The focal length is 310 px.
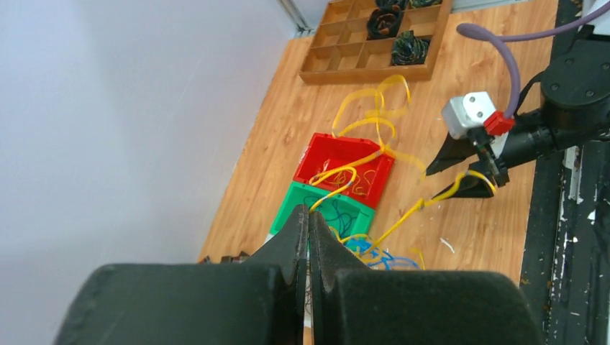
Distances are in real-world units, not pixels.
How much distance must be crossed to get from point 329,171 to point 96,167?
47.7cm

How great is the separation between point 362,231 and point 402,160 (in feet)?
0.58

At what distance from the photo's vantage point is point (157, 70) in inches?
27.08

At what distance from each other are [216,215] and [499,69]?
2.485ft

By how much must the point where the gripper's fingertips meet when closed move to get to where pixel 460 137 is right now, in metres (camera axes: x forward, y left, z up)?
(0.175, -0.158, 0.058)

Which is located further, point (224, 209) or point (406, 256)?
point (224, 209)

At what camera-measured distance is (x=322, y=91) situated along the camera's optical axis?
2.770ft

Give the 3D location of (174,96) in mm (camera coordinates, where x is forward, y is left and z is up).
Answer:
(726, 320, 186)

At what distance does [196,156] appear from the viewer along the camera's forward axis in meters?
0.79

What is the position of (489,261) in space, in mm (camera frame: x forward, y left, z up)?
(500, -290, -139)

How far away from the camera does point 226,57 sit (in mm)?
831

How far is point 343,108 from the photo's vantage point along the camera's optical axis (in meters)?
0.78

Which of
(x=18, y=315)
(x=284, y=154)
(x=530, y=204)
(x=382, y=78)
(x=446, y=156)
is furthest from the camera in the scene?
(x=284, y=154)

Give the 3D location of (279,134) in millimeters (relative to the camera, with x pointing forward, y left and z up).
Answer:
(862, 86, 115)

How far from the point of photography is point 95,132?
60.3 cm

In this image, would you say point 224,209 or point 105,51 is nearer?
point 105,51

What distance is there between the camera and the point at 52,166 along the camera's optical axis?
557mm

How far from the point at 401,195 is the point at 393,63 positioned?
30.7 cm

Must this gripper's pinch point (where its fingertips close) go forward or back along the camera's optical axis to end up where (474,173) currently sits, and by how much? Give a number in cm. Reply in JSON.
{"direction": "forward", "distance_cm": 21.4}

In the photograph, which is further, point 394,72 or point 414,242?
point 394,72

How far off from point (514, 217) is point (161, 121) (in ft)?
2.41

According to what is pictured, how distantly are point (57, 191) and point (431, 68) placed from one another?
2.581 feet

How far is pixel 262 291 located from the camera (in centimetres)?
3.6

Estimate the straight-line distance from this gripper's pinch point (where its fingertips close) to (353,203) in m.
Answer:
0.45

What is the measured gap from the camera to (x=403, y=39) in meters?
0.69

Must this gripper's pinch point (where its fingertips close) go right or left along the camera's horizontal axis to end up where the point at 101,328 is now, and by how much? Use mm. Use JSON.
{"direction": "left", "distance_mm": 20}

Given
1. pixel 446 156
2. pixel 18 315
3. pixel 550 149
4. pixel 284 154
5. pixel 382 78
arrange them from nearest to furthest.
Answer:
1. pixel 550 149
2. pixel 446 156
3. pixel 18 315
4. pixel 382 78
5. pixel 284 154
